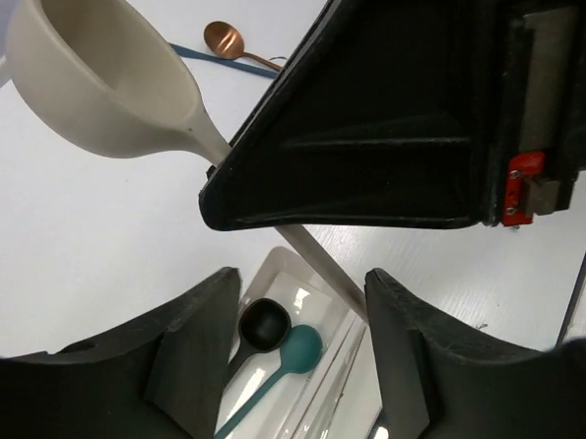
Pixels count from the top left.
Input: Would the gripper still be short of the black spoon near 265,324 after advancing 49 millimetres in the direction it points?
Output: yes
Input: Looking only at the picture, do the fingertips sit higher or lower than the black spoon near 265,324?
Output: higher
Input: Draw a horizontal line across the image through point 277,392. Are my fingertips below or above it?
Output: above
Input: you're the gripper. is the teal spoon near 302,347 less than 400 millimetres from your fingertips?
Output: yes
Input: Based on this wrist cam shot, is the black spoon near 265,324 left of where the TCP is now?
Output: yes
